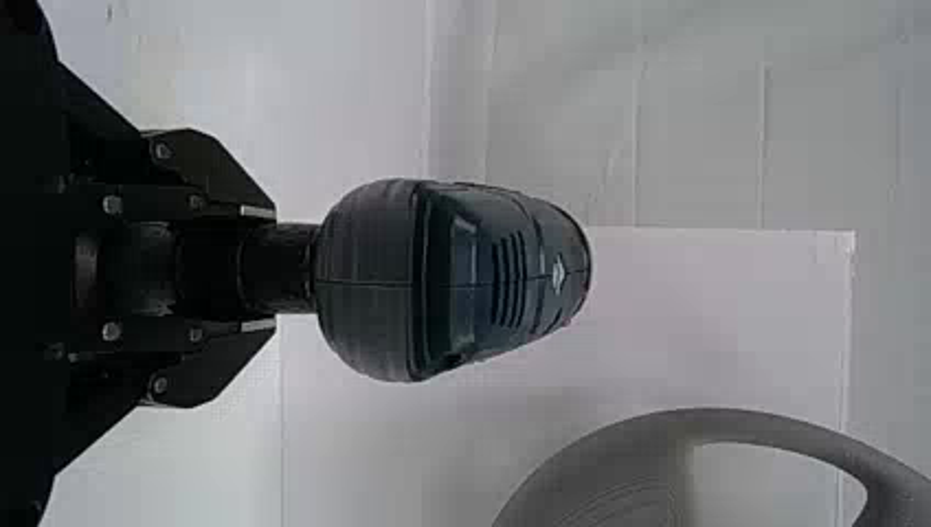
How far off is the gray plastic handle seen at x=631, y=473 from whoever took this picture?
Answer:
23.8 centimeters.
